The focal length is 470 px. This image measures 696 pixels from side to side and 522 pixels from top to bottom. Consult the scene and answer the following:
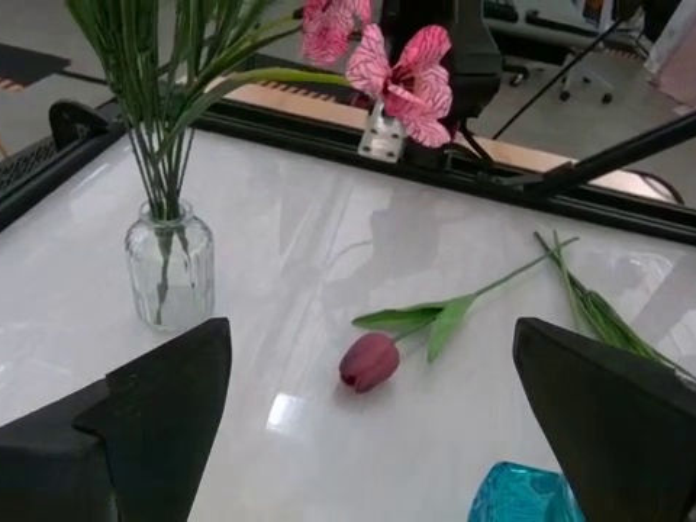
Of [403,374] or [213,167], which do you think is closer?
[403,374]

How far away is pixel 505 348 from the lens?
407 mm

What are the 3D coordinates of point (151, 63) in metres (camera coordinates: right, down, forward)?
(-0.086, -0.087, 0.202)

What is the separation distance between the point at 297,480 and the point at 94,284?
23.4cm

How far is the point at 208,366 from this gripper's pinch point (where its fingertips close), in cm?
3.8

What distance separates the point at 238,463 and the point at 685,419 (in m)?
0.281

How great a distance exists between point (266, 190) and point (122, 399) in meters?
0.474

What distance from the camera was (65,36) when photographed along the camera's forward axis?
10.209 feet

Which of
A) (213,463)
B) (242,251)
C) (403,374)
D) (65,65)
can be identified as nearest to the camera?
(213,463)

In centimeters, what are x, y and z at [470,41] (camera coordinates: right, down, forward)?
(12.8, -23.1, 49.9)

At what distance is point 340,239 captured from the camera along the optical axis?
0.482 metres

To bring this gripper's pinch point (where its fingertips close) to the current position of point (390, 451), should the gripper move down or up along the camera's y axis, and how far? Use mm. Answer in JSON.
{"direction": "down", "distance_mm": 110}

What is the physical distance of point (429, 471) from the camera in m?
0.314

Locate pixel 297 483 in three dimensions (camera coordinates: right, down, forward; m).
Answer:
(-0.032, 0.140, 0.292)

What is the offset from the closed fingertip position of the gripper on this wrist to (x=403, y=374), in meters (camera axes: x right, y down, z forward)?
(0.037, 0.069, 0.260)

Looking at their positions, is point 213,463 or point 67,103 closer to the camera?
point 213,463

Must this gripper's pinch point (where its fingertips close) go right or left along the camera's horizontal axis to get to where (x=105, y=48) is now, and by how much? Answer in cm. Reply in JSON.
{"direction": "left", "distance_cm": 10.9}

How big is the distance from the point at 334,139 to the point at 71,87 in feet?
8.684

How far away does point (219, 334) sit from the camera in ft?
0.318

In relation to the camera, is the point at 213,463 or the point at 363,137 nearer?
the point at 213,463

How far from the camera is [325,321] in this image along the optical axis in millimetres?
398

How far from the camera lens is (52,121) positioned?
21.66 inches

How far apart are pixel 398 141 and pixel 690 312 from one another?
373mm

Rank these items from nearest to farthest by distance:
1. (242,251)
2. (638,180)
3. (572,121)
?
(242,251) → (638,180) → (572,121)

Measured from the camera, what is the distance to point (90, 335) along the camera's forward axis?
346 millimetres

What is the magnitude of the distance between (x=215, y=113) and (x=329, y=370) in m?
0.419

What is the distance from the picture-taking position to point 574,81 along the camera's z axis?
3.910 m
